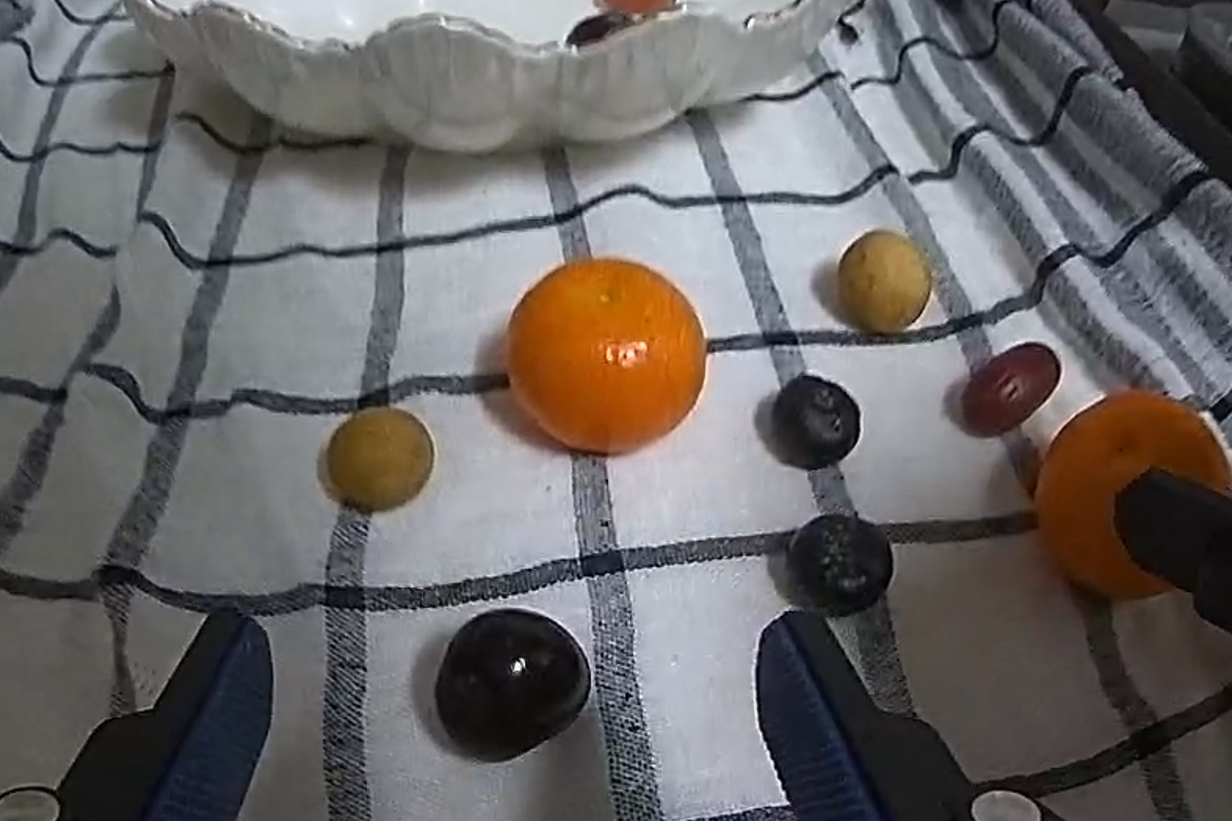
**Question:** With y measured upward from the image's bottom edge, which of the red date or the dark plum comes first when sorting by y descending?
**Answer:** the red date

**Question:** To guard the dark plum against a sideways collision with the red date, on which side of the dark plum should a bumper go, right or left?
**Answer:** right

**Question:** To place a cup beside the red date on the side away from the dark plum, should it go left or right of the red date in the image?
**Answer:** right

**Question:** Is the claim 'the checked cloth at (52,334) is not on the right side of the photo' correct?
**Answer:** yes

